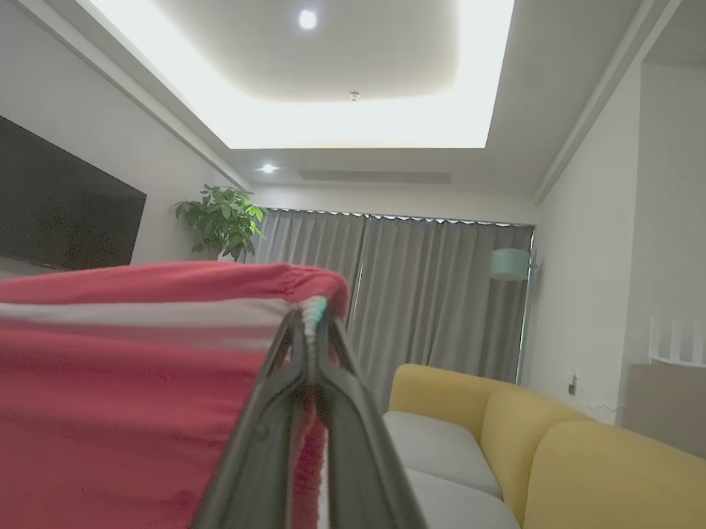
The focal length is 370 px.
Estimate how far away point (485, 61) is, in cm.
200.7
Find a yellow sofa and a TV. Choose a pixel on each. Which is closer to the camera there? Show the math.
Yellow sofa: pixel (574, 469), depth ≈ 86.5 cm
TV: pixel (33, 195), depth ≈ 207.1 cm
Depths: 86.5 < 207.1
Answer: yellow sofa
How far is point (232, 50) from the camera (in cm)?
234.8
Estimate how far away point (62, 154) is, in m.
2.199
